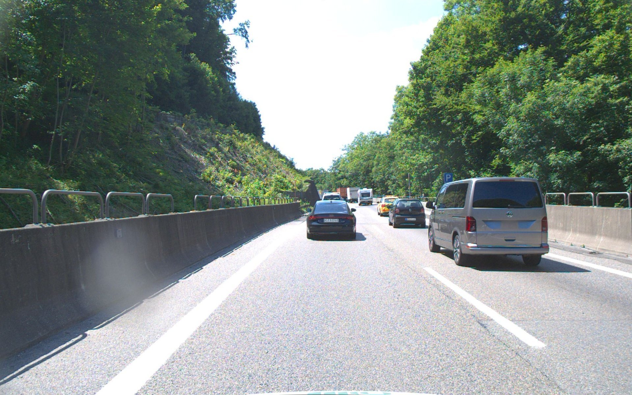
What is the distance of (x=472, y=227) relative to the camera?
11.2m

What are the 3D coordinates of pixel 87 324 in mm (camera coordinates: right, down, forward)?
(-2762, 1472, 6286)

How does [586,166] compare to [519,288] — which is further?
[586,166]

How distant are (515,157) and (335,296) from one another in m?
27.9

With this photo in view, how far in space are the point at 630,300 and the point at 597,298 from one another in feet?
1.45

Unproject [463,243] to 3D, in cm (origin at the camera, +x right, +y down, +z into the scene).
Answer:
(309, 102, 1152)

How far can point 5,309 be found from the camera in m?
5.16

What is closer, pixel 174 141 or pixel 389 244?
pixel 389 244

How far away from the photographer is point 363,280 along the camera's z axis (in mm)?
10045

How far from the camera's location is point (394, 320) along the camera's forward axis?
6.71 metres

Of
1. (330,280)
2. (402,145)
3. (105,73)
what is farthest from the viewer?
(402,145)

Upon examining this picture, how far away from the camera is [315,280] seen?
9906 mm

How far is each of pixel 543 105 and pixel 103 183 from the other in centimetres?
2998

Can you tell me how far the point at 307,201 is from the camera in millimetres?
67713

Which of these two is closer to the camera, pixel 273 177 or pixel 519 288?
pixel 519 288

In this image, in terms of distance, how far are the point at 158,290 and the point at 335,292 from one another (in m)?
2.92

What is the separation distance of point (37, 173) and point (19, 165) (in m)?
1.27

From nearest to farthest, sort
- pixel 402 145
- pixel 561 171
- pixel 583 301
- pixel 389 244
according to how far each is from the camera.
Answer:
pixel 583 301 < pixel 389 244 < pixel 561 171 < pixel 402 145

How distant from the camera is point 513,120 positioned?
30924mm

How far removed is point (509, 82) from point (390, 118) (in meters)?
32.5

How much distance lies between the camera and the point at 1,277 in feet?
17.1

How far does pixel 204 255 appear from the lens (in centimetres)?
1306

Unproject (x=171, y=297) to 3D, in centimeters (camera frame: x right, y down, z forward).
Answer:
(-229, 151, 814)
